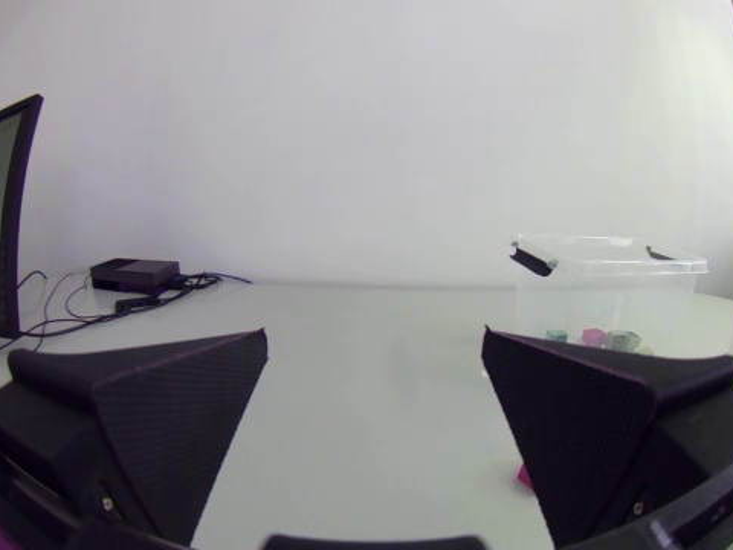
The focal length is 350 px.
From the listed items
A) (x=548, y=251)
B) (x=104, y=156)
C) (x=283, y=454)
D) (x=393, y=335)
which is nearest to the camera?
(x=283, y=454)

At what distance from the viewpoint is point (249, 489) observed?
9.77 inches

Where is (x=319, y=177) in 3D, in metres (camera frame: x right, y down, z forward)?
(-0.106, -0.218, 0.756)

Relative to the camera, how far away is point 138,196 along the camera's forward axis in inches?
31.13

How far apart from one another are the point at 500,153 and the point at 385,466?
2.259 feet

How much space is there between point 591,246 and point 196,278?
0.851m

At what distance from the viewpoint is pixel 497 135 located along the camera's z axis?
0.705 meters

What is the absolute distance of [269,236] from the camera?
799mm

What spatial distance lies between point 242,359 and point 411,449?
276 millimetres

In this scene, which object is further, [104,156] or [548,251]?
[104,156]

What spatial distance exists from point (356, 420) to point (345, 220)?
51.1 centimetres

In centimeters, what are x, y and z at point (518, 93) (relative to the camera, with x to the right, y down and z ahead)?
(35.7, -41.8, 67.4)

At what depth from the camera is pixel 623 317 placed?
0.340 meters

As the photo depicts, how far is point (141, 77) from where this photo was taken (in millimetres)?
699

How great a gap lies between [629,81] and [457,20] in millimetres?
514

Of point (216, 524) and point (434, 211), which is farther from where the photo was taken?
point (434, 211)

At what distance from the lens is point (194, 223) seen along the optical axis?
31.60 inches

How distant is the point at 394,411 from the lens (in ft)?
1.216

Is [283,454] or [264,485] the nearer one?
[264,485]

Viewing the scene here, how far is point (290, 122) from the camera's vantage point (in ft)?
2.378

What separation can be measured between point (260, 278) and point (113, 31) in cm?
93.6

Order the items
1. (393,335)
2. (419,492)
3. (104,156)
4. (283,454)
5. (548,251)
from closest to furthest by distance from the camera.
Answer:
(419,492), (283,454), (548,251), (393,335), (104,156)

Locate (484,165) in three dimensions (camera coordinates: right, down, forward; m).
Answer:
(0.270, -0.246, 0.727)
